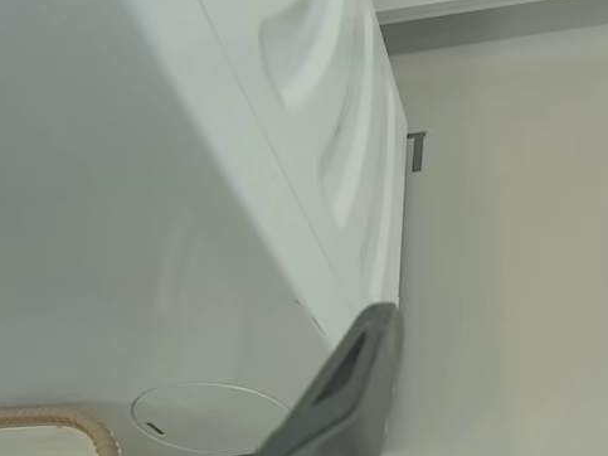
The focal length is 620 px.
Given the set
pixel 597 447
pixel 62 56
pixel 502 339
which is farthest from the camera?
pixel 502 339

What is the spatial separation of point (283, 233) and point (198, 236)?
41mm

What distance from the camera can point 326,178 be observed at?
41.2 centimetres

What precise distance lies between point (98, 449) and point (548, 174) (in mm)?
470

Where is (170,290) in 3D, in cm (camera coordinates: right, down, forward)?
(-6.5, 3.2, 34.6)

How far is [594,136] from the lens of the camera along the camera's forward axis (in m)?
0.635

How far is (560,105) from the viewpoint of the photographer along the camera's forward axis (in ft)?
2.280

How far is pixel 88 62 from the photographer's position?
261 millimetres

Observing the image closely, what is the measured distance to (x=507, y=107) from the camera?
0.723 meters

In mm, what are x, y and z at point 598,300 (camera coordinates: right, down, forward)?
(246, 61, 484)

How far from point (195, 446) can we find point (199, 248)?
8.09 inches

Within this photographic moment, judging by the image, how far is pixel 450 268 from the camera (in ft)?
1.871

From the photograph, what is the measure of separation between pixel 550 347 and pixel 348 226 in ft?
0.642

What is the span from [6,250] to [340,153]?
20.5cm

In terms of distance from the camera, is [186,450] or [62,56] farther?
[186,450]

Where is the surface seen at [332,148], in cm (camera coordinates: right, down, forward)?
(2.0, -5.4, 43.2)

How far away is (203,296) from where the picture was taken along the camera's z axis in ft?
1.137

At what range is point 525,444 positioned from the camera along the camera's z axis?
1.380 ft

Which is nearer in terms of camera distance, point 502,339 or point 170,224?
point 170,224

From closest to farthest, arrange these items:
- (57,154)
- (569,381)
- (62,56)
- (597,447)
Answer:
(62,56) < (57,154) < (597,447) < (569,381)

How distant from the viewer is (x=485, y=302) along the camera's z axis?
0.527 meters

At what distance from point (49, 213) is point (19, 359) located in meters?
0.124
